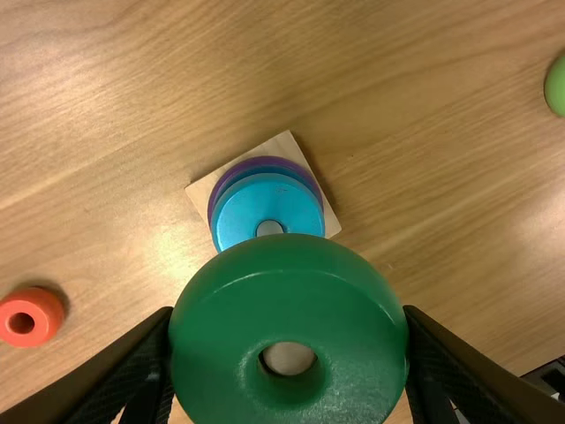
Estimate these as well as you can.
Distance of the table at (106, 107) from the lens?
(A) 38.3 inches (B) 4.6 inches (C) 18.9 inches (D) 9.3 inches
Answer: (D)
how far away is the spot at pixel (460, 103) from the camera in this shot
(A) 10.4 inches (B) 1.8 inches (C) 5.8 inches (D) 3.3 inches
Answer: (A)
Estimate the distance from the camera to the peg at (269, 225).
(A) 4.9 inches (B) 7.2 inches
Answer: (B)
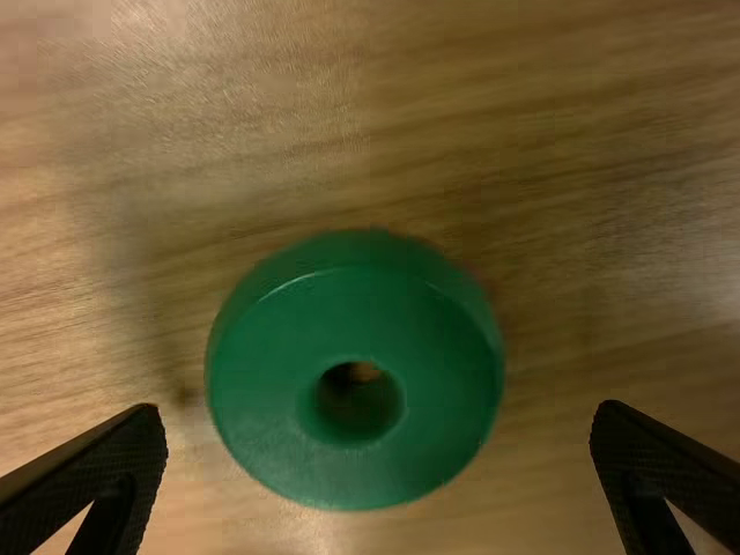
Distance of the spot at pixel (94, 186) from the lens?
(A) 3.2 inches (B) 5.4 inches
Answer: (A)
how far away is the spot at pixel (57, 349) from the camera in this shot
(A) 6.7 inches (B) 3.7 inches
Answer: (B)
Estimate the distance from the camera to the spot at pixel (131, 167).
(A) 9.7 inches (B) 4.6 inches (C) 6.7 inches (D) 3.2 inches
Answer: (D)
